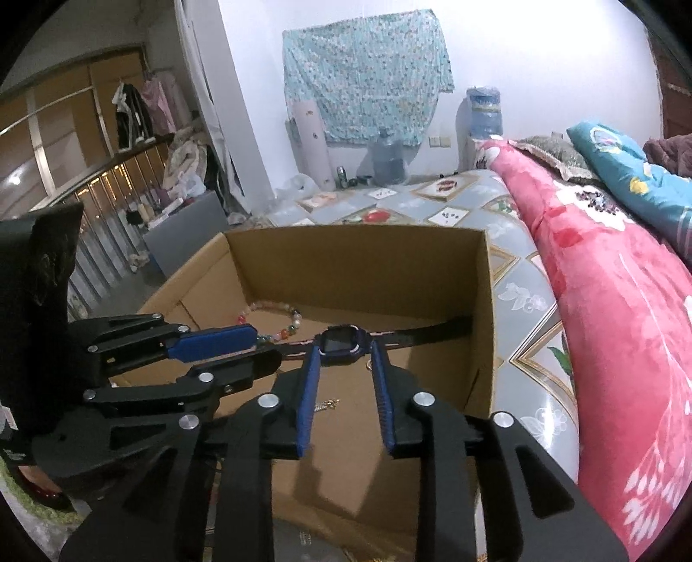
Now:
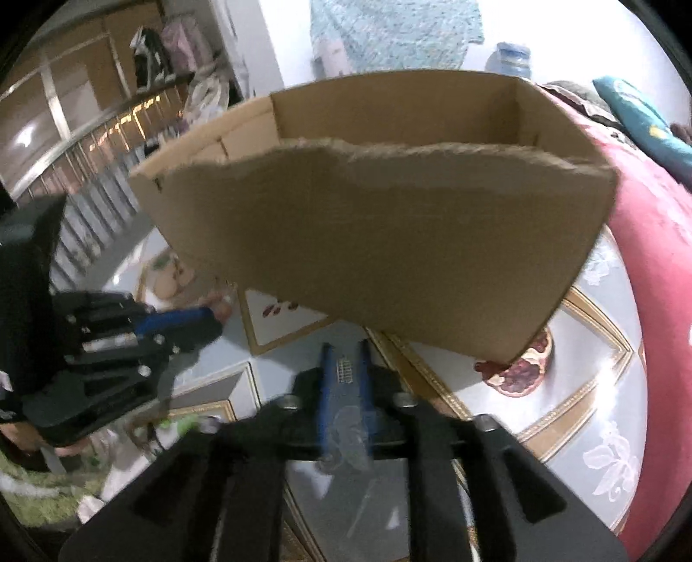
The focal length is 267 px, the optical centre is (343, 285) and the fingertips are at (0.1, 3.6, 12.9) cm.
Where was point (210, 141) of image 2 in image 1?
[170, 305]
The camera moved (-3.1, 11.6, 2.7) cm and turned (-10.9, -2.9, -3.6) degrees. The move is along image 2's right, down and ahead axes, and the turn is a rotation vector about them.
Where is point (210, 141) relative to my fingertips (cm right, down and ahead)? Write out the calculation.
Match in image 1: (170, 305)
Lens distortion: too large to triangulate
Estimated depth ≈ 22.5 cm
Right of the camera ≈ -14.0 cm
Down from the camera ≈ -15.2 cm
Offset = (right, down, depth) − fingertips = (-14.0, -15.2, 22.5) − (0.1, 3.6, 12.9) = (-14.1, -18.8, 9.6) cm
Is that point where the fingertips would close? no
